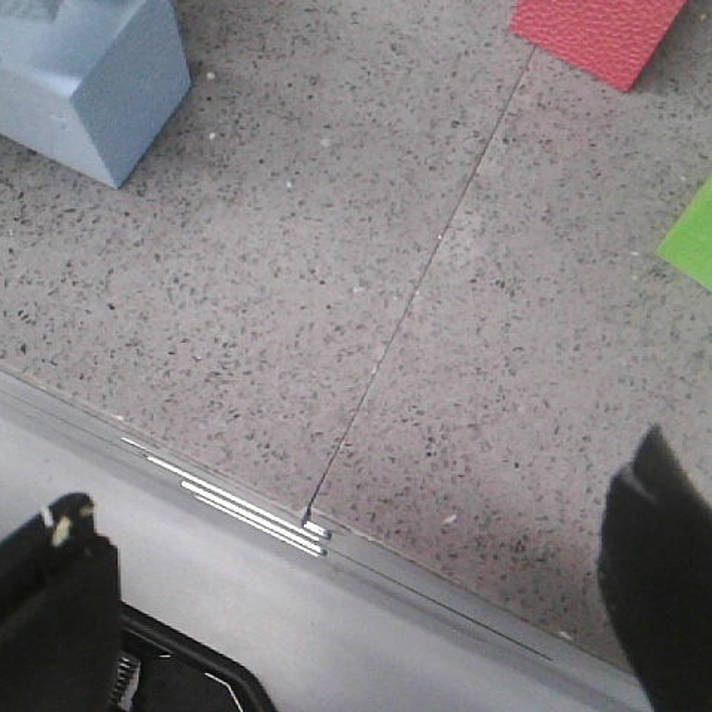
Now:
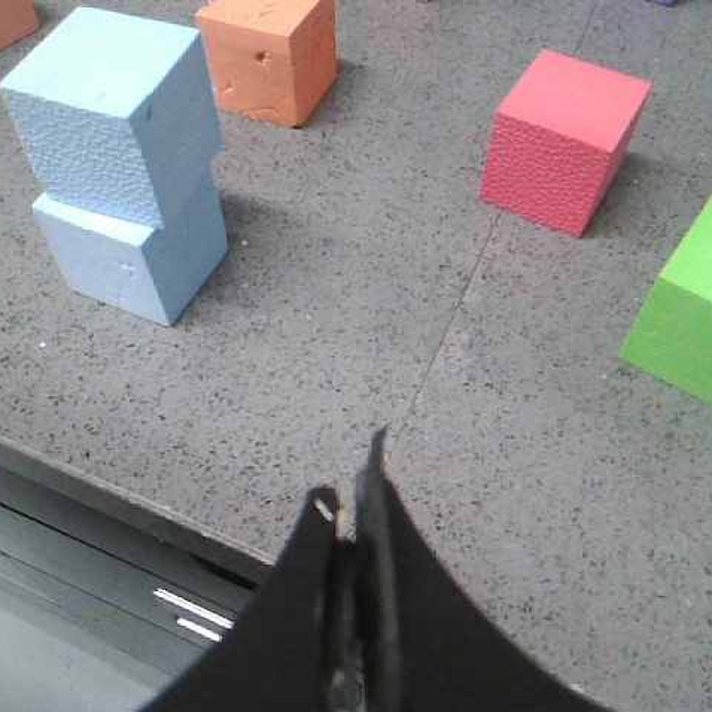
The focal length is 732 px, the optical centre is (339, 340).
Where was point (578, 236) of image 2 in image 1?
[625, 90]
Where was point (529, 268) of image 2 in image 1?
[561, 131]
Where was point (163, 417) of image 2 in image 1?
[112, 307]
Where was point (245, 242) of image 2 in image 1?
[211, 74]
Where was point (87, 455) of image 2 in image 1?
[23, 349]
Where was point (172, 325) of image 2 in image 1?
[120, 187]
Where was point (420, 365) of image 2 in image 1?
[421, 255]
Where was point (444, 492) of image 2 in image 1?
[438, 412]
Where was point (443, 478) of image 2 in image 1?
[438, 396]
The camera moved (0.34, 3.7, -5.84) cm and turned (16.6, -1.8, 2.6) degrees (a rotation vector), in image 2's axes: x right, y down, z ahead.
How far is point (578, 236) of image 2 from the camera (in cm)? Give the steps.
Match in image 1: (625, 90)
Lens distortion: small
Corrected for the turn = (625, 90) rotated by (-16.6, 1.8, -2.6) degrees = (629, 297)
Shift in y = 297 − 236 = 61 px
Pixels from centre = 297 − 340 = -43 px
Depth = (focal length × move down − pixels from centre × move ahead) ÷ shift = (732 × 3.7 − (-43) × (-5.84)) ÷ 61 = (2708.4 − 251.12) ÷ 61 = 2457.28 ÷ 61 = 40.3 cm
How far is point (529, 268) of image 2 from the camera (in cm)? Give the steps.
Match in image 1: (561, 131)
Lens distortion: small
Corrected for the turn = (561, 131) rotated by (-16.6, 1.8, -2.6) degrees = (572, 338)
Shift in y = 338 − 268 = 70 px
Pixels from centre = 338 − 340 = -2 px
Depth = (focal length × move down − pixels from centre × move ahead) ÷ shift = (732 × 3.7 − (-2) × (-5.84)) ÷ 70 = (2708.4 − 11.68) ÷ 70 = 2696.72 ÷ 70 = 38.5 cm
